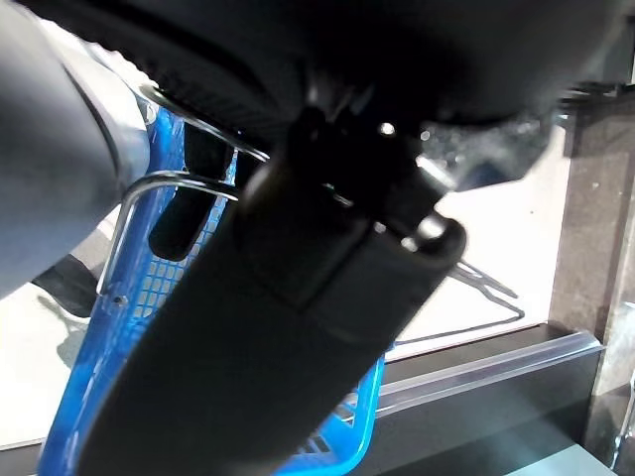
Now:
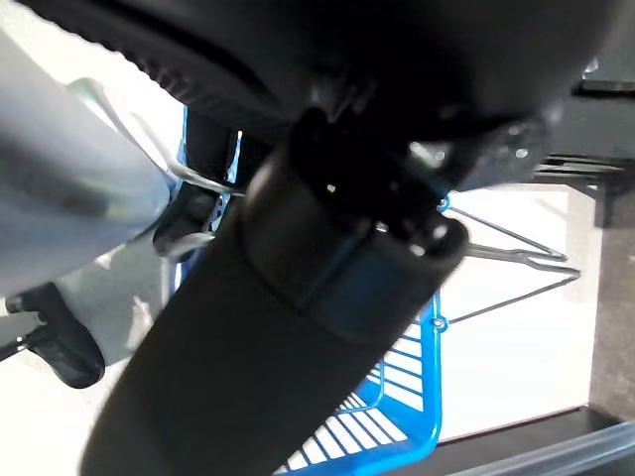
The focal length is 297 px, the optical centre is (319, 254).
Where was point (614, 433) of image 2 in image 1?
[569, 340]
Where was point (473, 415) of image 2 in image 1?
[443, 329]
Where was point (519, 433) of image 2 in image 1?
[483, 345]
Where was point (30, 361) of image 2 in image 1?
[36, 291]
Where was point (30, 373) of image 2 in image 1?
[38, 302]
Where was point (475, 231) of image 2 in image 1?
hidden
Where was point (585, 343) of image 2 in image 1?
[548, 267]
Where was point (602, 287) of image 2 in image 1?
[567, 214]
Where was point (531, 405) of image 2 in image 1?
[495, 321]
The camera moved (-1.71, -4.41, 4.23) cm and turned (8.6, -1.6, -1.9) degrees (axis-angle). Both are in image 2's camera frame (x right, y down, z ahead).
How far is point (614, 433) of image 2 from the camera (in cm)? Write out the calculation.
Same point in image 1: (569, 340)
Lens distortion: too large to triangulate
Depth: about 58.5 cm
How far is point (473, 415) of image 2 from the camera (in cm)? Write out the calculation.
Same point in image 1: (443, 329)
Lens distortion: small
With the camera's turn undone = (443, 329) rotated by (-8.6, 1.6, 1.9) degrees = (456, 385)
Parallax in y = 385 - 415 = -30 px
Pixels from centre = 385 - 254 = 131 px
Depth = (focal length * move down - pixels from centre * move ahead) / parallax = (297 * (-4.41) - 131 * 4.23) / (-30) = (-1309.77 - 554.13) / (-30) = -1863.9 / (-30) = 62.1 cm
